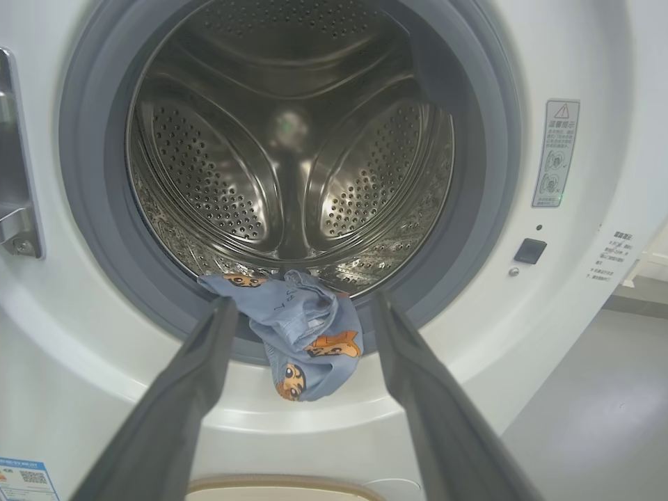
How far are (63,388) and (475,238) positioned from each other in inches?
14.83

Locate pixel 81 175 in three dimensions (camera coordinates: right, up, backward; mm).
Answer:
(-168, 50, -213)

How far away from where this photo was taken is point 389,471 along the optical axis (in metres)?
0.417

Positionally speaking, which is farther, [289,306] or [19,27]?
[289,306]

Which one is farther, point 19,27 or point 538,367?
point 538,367

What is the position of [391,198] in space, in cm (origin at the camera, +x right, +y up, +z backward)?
(10.5, 9.4, -62.9)

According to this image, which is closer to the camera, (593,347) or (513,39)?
(513,39)

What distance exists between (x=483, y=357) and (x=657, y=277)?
1710 millimetres

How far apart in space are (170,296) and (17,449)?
246 millimetres

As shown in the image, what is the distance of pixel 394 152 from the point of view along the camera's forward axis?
57.9 centimetres

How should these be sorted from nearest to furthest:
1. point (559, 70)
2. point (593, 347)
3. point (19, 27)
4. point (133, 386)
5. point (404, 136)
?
point (19, 27), point (559, 70), point (133, 386), point (404, 136), point (593, 347)

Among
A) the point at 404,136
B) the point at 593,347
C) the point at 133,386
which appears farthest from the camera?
the point at 593,347

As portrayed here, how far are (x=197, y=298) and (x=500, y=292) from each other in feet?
0.935

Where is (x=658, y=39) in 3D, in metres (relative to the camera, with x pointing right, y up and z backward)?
(0.205, 0.133, -0.209)

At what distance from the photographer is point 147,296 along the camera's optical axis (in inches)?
10.56

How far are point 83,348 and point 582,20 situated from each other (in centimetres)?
44.4

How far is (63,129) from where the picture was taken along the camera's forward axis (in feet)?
0.643

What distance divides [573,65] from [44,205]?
1.225ft

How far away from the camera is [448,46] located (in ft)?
0.688

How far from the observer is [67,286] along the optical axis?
0.252 m

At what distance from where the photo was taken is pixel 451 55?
0.216 metres

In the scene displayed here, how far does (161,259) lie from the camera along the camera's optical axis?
0.312m

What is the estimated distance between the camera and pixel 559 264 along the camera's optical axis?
0.997 feet
